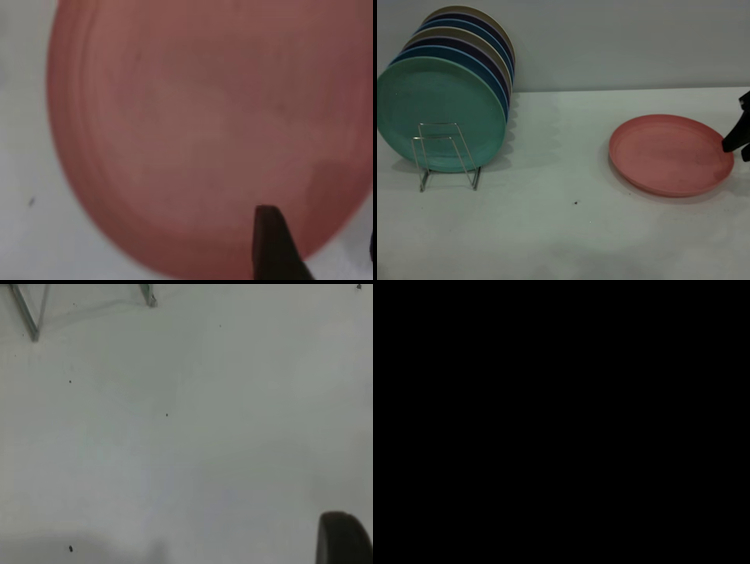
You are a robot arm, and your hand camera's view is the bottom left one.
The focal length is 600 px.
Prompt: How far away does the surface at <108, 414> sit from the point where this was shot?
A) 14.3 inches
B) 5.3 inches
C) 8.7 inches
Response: A

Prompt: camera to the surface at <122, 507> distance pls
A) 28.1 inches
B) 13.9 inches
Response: B

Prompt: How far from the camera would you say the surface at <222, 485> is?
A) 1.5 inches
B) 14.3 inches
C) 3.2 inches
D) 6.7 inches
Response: B

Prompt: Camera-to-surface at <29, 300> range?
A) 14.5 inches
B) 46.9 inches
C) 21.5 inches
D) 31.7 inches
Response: A

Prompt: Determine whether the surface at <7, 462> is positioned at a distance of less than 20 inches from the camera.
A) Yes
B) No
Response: A

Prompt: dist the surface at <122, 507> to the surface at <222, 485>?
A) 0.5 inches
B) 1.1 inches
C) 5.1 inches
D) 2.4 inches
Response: D

